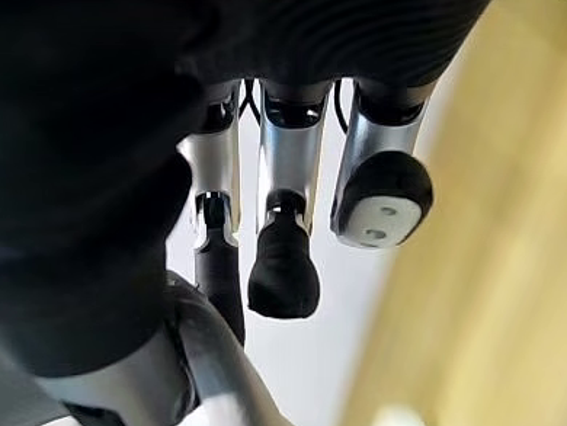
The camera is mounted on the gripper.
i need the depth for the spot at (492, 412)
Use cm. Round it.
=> Looks like 25 centimeters.
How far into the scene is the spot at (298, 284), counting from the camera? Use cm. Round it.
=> It's roughly 13 centimeters from the lens.
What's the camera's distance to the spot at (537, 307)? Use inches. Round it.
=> Somewhere near 9 inches.
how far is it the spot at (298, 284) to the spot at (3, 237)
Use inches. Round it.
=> Around 4 inches, point to point.
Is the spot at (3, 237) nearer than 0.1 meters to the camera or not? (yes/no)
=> Yes.
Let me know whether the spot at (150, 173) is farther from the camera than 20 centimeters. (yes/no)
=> No.
